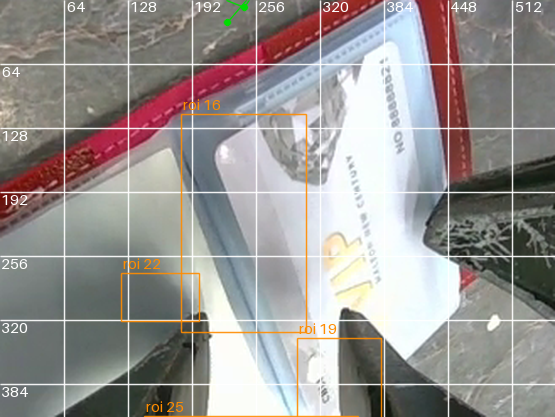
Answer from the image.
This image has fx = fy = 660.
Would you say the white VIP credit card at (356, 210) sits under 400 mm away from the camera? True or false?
True.

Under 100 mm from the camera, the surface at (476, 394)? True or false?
False.

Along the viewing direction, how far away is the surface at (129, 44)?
130 mm.

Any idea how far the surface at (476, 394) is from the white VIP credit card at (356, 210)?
121 mm.

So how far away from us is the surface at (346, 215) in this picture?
159 mm.

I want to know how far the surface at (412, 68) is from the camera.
163 mm.

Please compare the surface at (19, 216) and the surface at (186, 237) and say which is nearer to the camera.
The surface at (19, 216).

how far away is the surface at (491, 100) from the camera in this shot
206 mm.

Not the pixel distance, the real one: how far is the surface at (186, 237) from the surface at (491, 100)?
112 mm.

